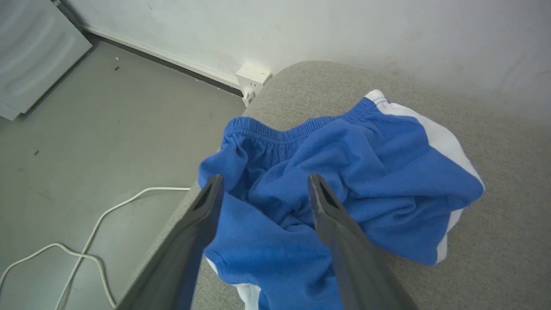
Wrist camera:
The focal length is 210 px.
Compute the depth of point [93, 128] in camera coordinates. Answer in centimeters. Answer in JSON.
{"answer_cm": 79.7}
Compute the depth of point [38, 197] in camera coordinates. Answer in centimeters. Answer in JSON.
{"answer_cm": 71.8}
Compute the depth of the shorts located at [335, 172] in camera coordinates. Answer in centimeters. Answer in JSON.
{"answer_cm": 17.2}
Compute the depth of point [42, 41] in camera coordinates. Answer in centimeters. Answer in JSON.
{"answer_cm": 80.5}
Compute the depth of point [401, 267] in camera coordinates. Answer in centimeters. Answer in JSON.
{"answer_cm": 18.1}
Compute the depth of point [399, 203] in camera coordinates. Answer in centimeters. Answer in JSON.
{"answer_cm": 15.1}
